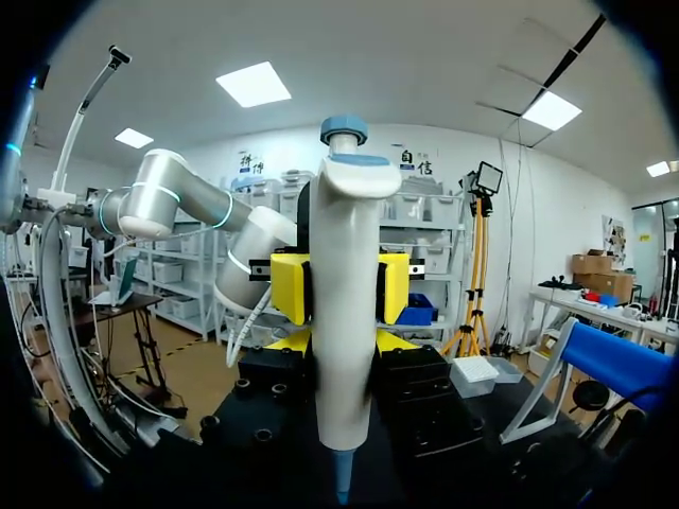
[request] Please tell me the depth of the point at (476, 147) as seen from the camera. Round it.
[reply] It's about 216cm away.
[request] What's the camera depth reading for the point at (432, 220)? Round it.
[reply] That's 177cm.
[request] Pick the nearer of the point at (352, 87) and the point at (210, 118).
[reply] It looks like the point at (352, 87) is nearer.
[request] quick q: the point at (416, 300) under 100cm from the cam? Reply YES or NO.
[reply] NO
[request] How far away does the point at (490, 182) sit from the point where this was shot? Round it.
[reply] I'd say 142cm.
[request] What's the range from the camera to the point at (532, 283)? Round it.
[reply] Maybe 202cm.
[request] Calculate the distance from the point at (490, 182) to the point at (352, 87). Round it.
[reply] I get 151cm.
